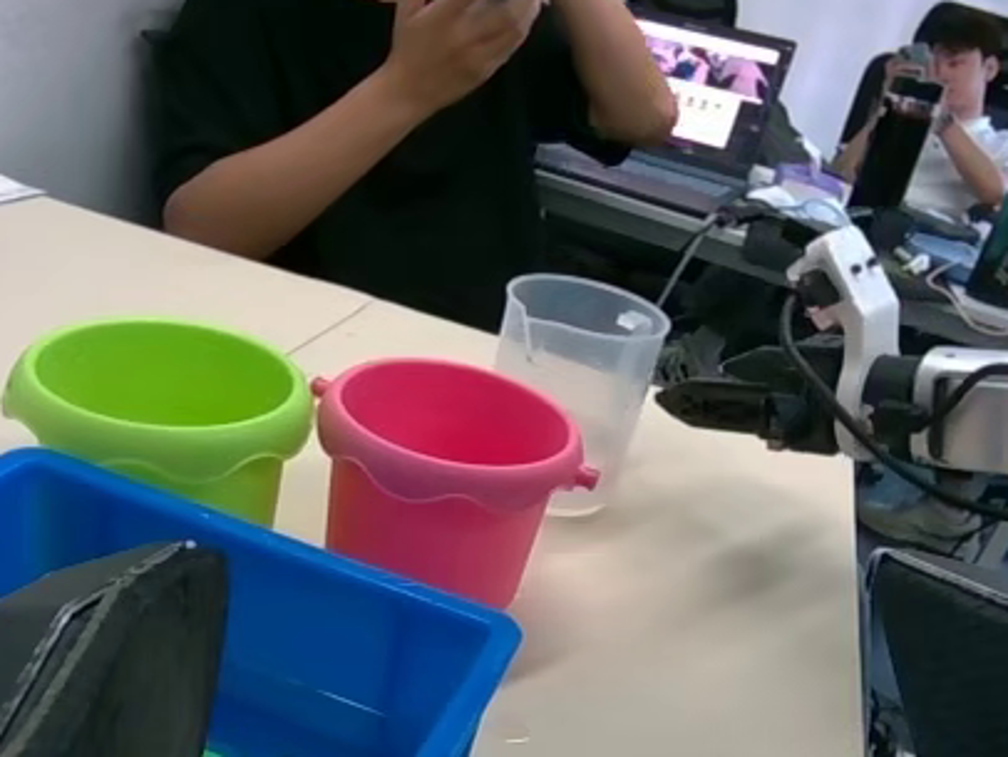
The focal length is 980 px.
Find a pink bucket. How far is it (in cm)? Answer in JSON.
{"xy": [403, 510], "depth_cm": 37.0}
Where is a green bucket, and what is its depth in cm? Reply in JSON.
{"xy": [120, 380], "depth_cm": 41.3}
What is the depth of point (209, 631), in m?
0.092
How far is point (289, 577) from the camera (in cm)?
33.3
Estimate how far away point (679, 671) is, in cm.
45.4
